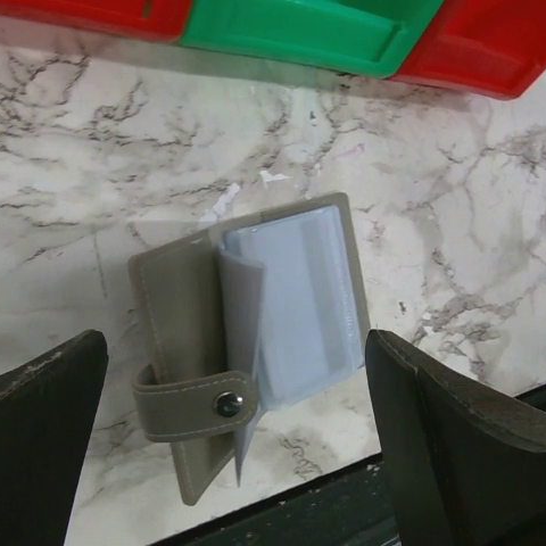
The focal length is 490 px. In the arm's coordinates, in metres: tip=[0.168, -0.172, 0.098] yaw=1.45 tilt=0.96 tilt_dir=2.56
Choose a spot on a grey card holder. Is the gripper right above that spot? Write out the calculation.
Grey card holder: pixel (195, 393)
Spot straight below the gripper: (185, 326)
Gap right in the picture ~ -0.006 m (measured in the arm's xy plane; from this camera angle, the point appears right of the landing spot)
Gap up in the picture ~ -0.020 m
Picture right, in the arm's axes = (cos(yaw), sin(yaw)) = (cos(1.45), sin(1.45)) = (0.121, 0.993)
Picture up, in the arm's axes = (-sin(yaw), cos(yaw)) = (-0.993, 0.121)
Move = gap right * picture right + gap up * picture up = -0.006 * (0.121, 0.993) + (-0.020) * (-0.993, 0.121) = (0.019, -0.008) m
New position = tip + move = (0.168, -0.172) + (0.019, -0.008) = (0.187, -0.180) m
Distance to move = sqrt(0.019**2 + (-0.008)**2) = 0.021 m
Lined up (within 0.02 m)? 0.021 >= 0.02, so no
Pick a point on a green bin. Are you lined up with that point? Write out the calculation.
Green bin: pixel (352, 36)
Spot straight below the gripper: (185, 326)
Gap right in the picture ~ 0.088 m
Gap up in the picture ~ 0.128 m
Picture right, in the arm's axes = (cos(yaw), sin(yaw)) = (cos(1.45), sin(1.45)) = (0.121, 0.993)
Picture up, in the arm's axes = (-sin(yaw), cos(yaw)) = (-0.993, 0.121)
Move = gap right * picture right + gap up * picture up = 0.088 * (0.121, 0.993) + 0.128 * (-0.993, 0.121) = (-0.116, 0.103) m
New position = tip + move = (0.168, -0.172) + (-0.116, 0.103) = (0.052, -0.069) m
Distance to move = sqrt((-0.116)**2 + 0.103**2) = 0.155 m
Lined up (within 0.02 m)? 0.155 >= 0.02, so no
